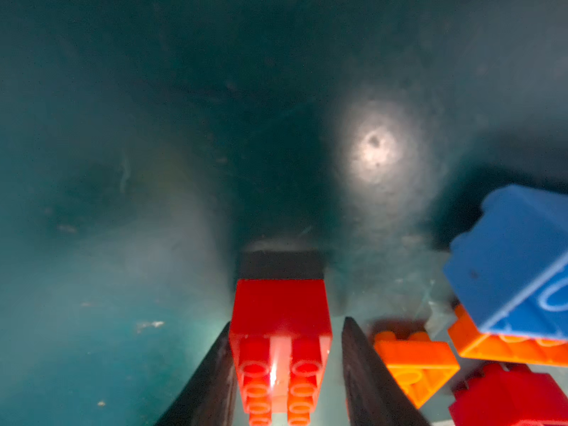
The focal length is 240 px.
Estimate the extra distance from the camera to pixel (419, 290) compared with pixel (355, 165). Round it. Answer: roughly 0.03 m
depth of pixel (552, 225)
Round it. Answer: roughly 0.05 m
Determine the distance from the red brick at pixel (280, 306) to the mat at pixel (91, 184). Round it. Answer: roughly 0.06 m
Measure the straight-line distance from pixel (419, 290) to pixel (552, 225). Round it. Answer: roughly 0.05 m
Estimate how far pixel (63, 285) lies from pixel (355, 165) in the physical scene. Round it. Answer: roughly 0.11 m
quick q: the red brick at pixel (280, 306) farther from cam than pixel (95, 103)? (yes/no) Answer: yes
What's the distance to the mat at pixel (91, 184) from the camera position? Round it. Answer: roughly 0.07 m
Does pixel (283, 378) lie beyond 0.052 m of the camera? (yes/no) Answer: yes
